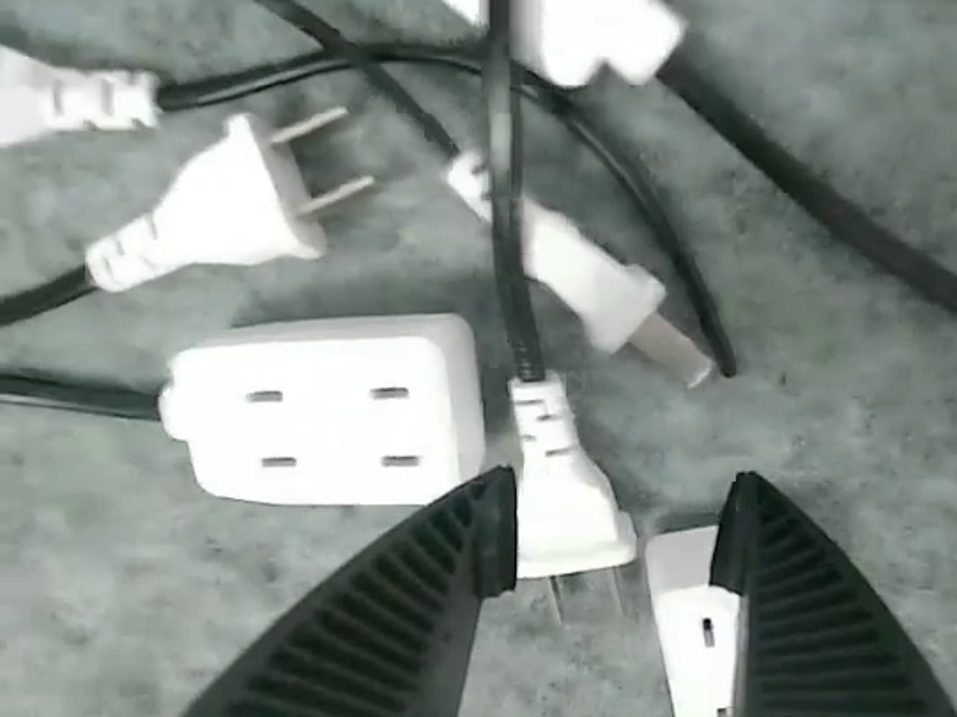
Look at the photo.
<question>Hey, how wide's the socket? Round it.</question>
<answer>3 centimetres wide.</answer>
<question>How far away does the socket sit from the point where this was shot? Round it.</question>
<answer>It's about 14 centimetres away.</answer>
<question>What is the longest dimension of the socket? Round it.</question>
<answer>Looks like 6 centimetres.</answer>
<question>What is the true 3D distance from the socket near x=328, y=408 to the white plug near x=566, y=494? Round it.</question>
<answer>I'd say 5 centimetres.</answer>
